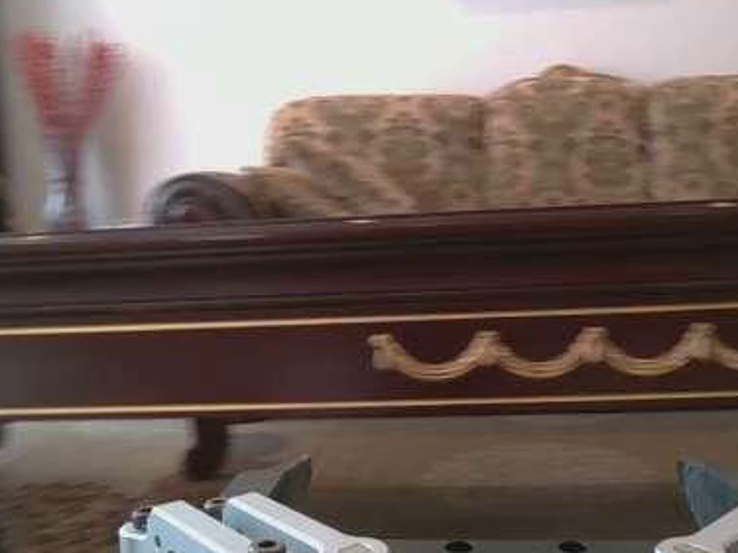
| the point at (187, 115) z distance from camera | 304.4 centimeters |
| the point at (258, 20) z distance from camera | 296.1 centimeters |
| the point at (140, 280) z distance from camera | 85.4 centimeters |
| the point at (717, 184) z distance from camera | 231.1 centimeters |
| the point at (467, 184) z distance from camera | 251.7 centimeters |
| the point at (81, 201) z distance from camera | 301.3 centimeters |
